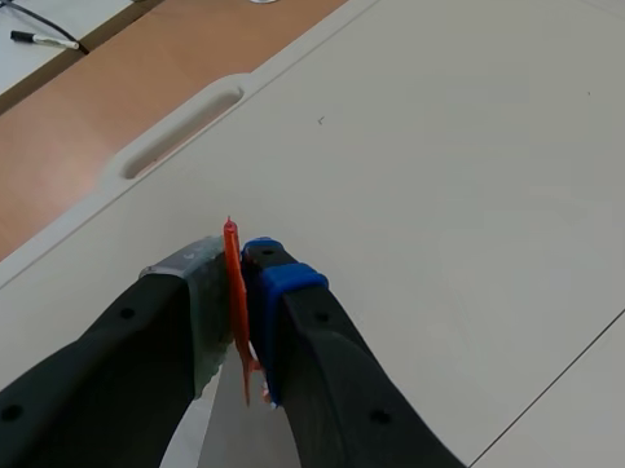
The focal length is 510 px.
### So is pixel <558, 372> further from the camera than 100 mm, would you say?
Yep.

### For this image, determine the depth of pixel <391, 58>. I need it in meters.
It's about 0.348 m away.

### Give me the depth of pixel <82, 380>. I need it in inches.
Depth: 2.7 in.

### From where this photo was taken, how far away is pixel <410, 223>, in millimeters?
288 mm or so.

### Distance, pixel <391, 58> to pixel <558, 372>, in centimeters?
That's roughly 22.3 cm.

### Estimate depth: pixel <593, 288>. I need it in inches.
Close to 10.0 in.

